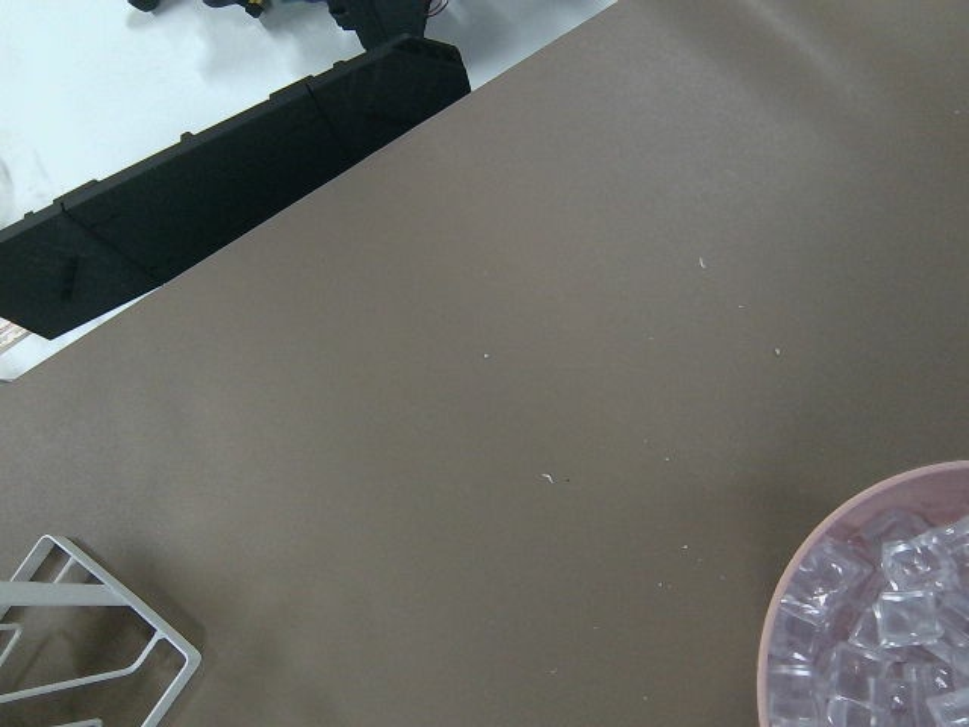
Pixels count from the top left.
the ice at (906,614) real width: 2.7 centimetres
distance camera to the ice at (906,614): 31.5 centimetres
